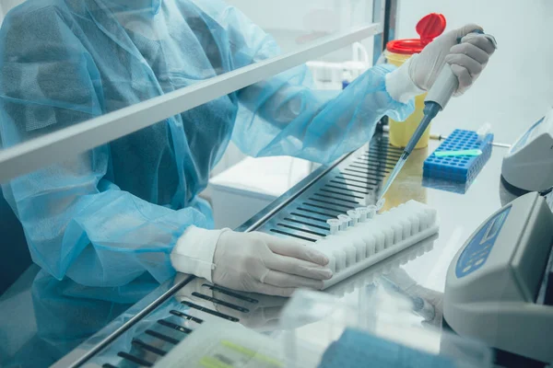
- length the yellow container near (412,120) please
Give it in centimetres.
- 19.3 cm
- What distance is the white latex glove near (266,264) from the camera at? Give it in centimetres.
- 107.3 cm
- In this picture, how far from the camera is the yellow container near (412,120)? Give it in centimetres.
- 154.7 cm
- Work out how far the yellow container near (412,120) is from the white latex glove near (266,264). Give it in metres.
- 0.601 m
